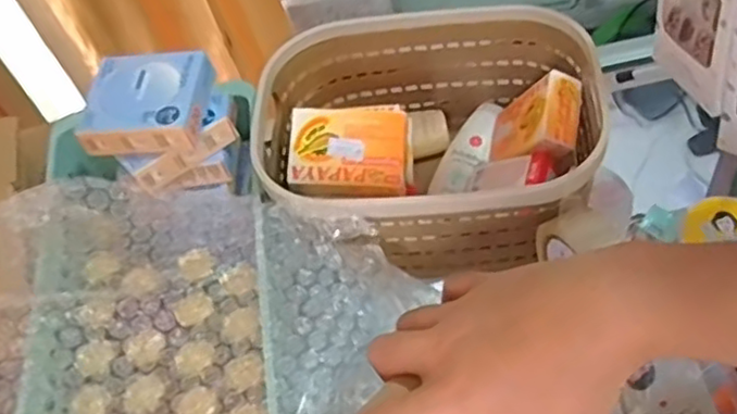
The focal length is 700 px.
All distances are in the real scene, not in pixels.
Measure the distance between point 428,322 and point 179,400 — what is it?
138mm

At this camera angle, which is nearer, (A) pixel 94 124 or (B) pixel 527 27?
(A) pixel 94 124

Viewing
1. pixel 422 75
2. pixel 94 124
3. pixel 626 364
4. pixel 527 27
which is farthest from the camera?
pixel 422 75

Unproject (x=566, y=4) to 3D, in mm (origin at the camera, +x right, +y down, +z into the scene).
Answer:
(596, -591, 2074)

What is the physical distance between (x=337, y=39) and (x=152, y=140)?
149mm

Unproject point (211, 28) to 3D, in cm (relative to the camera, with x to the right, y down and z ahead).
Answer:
(-26.0, -30.0, 129.0)

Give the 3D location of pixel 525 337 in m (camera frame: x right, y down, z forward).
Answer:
(0.067, 0.056, 0.285)

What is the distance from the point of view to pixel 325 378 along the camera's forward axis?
360 mm

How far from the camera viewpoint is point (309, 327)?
0.377m

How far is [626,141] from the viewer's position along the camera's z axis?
150.4cm

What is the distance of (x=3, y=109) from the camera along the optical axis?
832 millimetres

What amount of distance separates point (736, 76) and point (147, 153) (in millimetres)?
332

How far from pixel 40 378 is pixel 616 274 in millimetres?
300

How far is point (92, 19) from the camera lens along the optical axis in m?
1.074

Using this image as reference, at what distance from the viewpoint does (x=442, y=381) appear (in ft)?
1.019

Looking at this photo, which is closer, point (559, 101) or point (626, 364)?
point (626, 364)

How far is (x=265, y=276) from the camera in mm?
399

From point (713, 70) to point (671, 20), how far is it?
0.049 m

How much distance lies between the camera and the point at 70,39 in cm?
107.3

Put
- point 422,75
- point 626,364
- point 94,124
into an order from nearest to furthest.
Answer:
point 626,364 → point 94,124 → point 422,75

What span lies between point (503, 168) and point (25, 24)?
2.601 ft

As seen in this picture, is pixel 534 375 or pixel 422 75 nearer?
pixel 534 375

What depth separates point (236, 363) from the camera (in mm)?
376
